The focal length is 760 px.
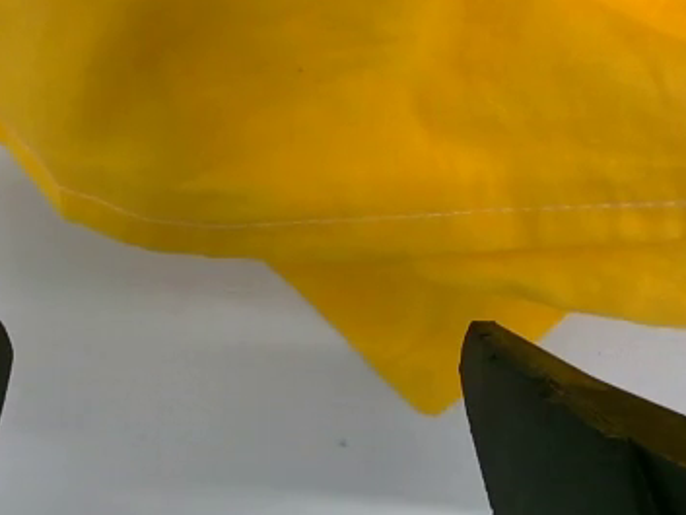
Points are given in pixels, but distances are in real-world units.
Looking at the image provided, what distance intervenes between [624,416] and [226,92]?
0.119 meters

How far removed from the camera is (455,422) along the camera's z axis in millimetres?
196

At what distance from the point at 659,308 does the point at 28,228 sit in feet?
0.536

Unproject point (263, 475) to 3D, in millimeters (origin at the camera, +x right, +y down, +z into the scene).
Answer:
(-23, 61, 214)

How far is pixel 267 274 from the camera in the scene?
19.6 cm

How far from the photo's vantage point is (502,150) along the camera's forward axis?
168mm

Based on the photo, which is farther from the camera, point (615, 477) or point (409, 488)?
point (409, 488)

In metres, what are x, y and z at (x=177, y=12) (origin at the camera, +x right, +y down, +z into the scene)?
(-0.039, -0.058, 0.175)

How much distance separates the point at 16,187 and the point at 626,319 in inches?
6.33

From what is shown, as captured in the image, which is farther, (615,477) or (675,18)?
(675,18)

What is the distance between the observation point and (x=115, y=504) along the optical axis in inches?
9.04

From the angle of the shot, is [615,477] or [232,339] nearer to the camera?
[615,477]

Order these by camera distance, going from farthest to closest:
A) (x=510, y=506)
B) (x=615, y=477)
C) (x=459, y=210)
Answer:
(x=459, y=210)
(x=510, y=506)
(x=615, y=477)

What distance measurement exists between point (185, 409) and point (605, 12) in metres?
0.145

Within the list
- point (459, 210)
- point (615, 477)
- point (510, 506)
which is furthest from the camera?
point (459, 210)

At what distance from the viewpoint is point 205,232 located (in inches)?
7.37

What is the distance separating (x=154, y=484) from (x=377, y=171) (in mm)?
120

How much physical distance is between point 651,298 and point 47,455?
17.9cm

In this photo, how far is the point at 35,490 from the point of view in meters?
0.237

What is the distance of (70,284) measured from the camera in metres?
0.212

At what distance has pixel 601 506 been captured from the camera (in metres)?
0.092

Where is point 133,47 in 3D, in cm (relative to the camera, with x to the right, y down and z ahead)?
(-5.1, -5.1, 17.9)

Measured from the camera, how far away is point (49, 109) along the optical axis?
185 mm
